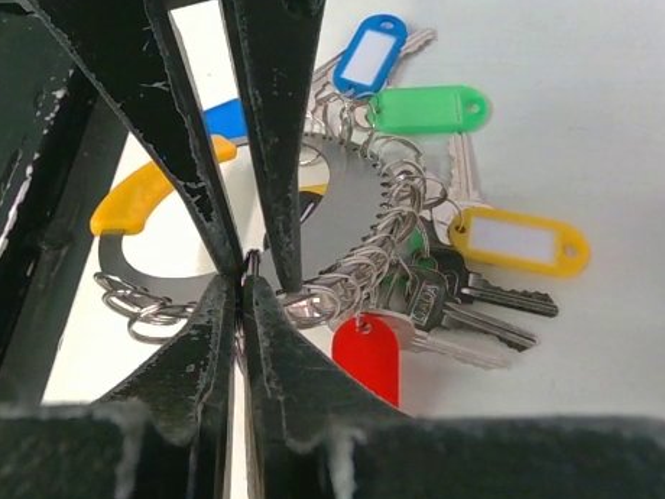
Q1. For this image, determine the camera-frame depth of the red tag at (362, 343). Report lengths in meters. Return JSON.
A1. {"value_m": 0.206}

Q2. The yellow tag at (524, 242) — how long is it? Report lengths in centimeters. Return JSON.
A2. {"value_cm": 4.9}

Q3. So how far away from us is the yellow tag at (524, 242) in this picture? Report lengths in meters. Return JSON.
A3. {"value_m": 0.229}

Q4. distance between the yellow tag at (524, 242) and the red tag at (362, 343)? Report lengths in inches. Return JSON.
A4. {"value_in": 3.0}

